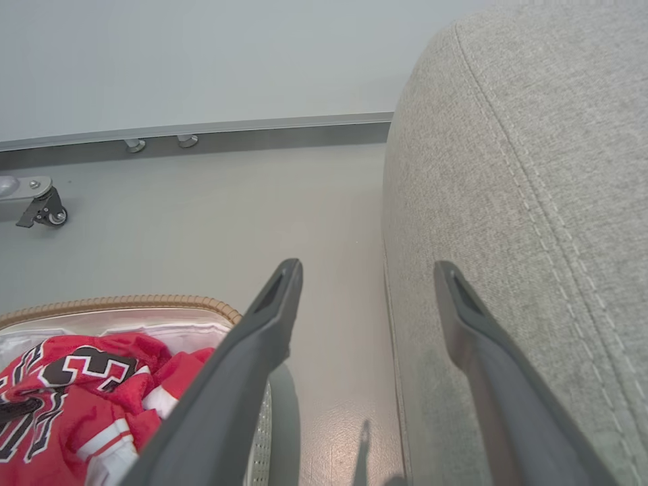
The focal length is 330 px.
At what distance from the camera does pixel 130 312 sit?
331 mm

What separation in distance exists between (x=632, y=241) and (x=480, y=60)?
0.444 feet

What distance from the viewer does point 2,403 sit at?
0.264 metres

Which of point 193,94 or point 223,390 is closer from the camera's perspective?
point 223,390

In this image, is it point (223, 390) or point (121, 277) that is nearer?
point (223, 390)

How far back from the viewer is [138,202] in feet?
2.003

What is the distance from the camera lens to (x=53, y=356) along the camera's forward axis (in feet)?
0.936

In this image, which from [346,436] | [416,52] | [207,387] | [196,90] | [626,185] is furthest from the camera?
[196,90]

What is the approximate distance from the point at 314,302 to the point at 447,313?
0.379 m

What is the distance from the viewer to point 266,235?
21.06 inches

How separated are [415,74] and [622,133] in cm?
16.2

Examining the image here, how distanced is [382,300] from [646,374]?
367mm

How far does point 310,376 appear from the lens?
1.318 ft

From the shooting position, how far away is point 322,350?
418 millimetres

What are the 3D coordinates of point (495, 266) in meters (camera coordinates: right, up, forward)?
(0.069, -0.010, 0.127)

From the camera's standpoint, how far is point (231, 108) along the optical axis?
1.883 feet

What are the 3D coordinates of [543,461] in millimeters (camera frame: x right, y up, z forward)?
(36, -36, 50)

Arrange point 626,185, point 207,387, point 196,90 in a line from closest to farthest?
point 207,387, point 626,185, point 196,90

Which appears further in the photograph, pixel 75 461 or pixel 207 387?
pixel 75 461

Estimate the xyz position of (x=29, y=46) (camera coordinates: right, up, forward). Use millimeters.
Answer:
(-425, 284, 489)

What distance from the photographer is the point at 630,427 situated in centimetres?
7.9

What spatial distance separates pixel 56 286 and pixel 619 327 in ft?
2.158
